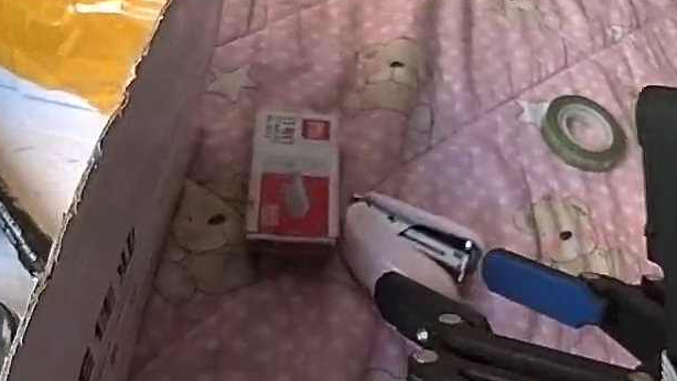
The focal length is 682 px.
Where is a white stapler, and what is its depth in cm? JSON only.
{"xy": [405, 241], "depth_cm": 27.6}
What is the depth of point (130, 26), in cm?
23.8
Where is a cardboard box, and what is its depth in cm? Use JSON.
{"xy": [108, 270], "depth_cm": 17.0}
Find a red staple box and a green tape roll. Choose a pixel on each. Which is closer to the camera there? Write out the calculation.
Red staple box: at (292, 184), depth ≈ 28.0 cm
Green tape roll: at (583, 125), depth ≈ 37.5 cm
Depths: 28.0 < 37.5
Closer to the camera: red staple box
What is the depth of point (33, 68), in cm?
26.0
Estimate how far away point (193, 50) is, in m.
0.21
